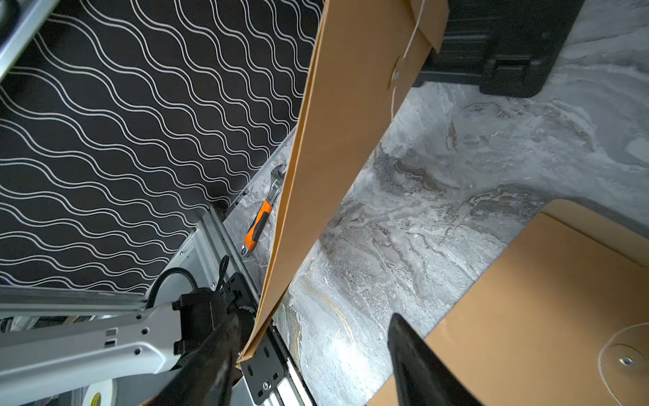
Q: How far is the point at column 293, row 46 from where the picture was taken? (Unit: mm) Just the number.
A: 509
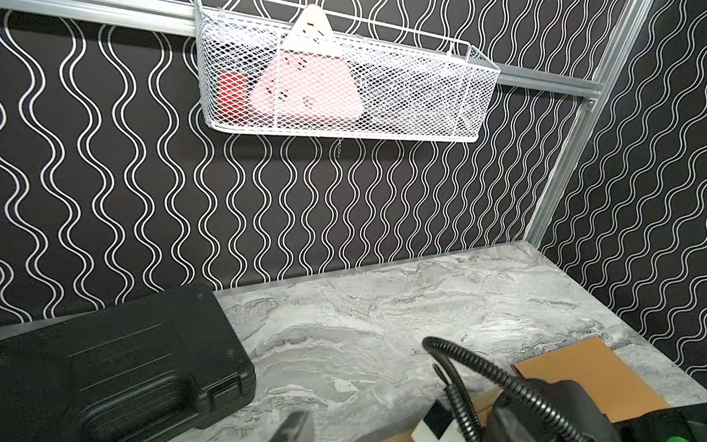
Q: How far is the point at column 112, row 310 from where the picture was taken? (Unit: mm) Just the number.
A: 485
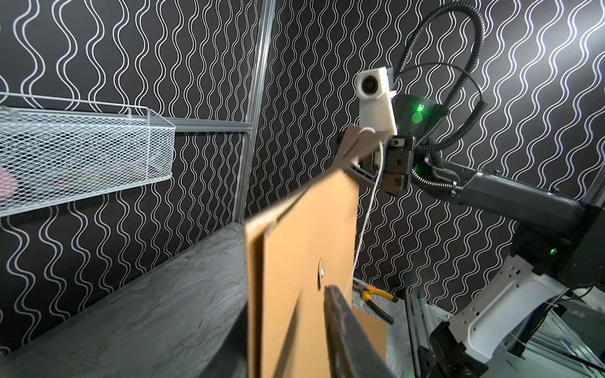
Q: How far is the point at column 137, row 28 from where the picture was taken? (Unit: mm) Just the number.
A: 448
